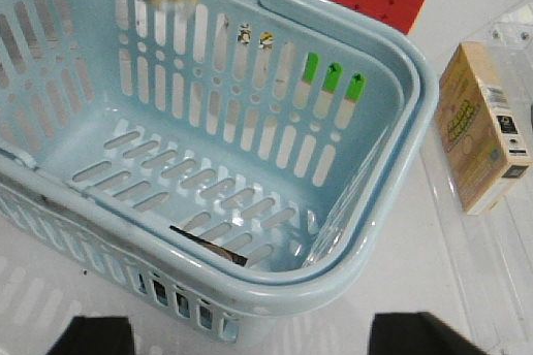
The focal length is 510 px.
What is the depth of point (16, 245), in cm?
43.9
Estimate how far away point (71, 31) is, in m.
0.432
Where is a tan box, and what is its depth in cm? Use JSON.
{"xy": [486, 150], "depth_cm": 46.7}
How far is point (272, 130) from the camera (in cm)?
46.3
